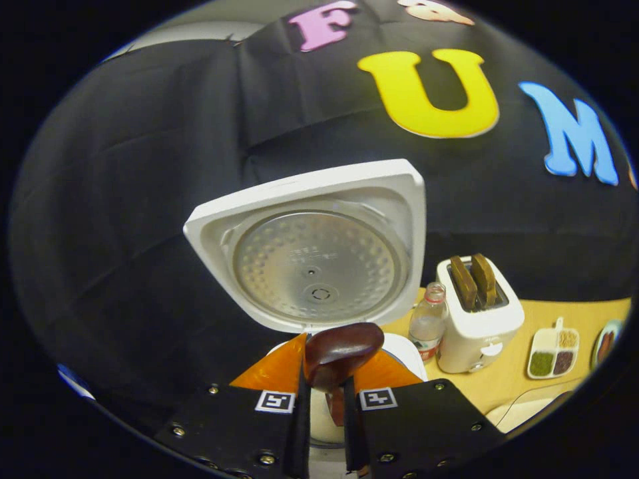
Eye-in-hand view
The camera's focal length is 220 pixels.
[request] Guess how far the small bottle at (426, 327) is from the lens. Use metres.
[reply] 0.268
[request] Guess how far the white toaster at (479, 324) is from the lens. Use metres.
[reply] 0.213
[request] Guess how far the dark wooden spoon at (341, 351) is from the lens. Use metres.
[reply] 0.075
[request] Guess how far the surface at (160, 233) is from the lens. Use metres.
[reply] 0.550
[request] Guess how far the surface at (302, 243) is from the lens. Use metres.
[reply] 0.193
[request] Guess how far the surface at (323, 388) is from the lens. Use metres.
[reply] 0.083
